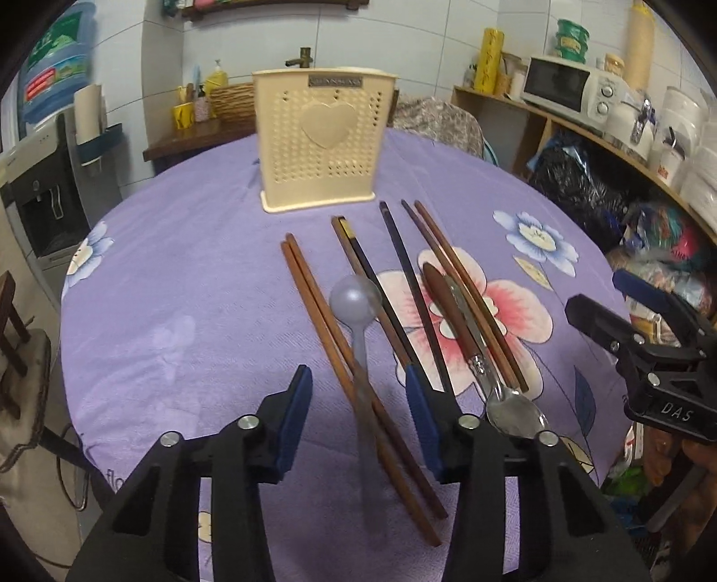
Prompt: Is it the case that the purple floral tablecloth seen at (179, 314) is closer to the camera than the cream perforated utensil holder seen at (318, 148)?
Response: Yes

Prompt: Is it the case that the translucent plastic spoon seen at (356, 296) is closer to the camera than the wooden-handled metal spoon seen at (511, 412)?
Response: No

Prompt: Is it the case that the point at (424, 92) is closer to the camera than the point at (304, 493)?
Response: No

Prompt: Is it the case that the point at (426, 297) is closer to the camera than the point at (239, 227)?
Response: Yes

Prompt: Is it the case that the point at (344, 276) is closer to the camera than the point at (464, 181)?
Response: Yes

